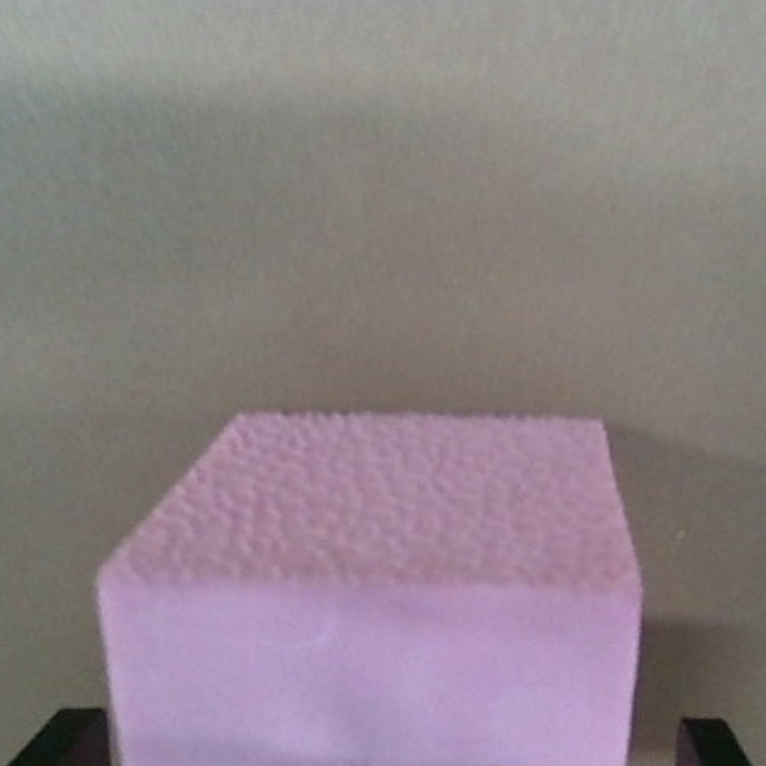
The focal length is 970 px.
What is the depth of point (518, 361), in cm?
15.3
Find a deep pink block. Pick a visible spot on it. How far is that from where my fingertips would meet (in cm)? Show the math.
Where the fingertips would meet: at (395, 765), depth ≈ 16.4 cm
Deep pink block: at (374, 620), depth ≈ 10.2 cm
Ahead = object depth - fingertip depth = 10.2 - 16.4 = -6.2 cm
Right of the fingertips ≈ 0.2 cm
Down from the fingertips ≈ -3.9 cm
Total distance = sqrt(ahead^2 + right^2 + down^2) = sqrt((-6.2)^2 + 0.2^2 + (-3.9)^2) = 7.3 cm
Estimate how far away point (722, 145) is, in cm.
13.9
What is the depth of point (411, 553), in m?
0.107
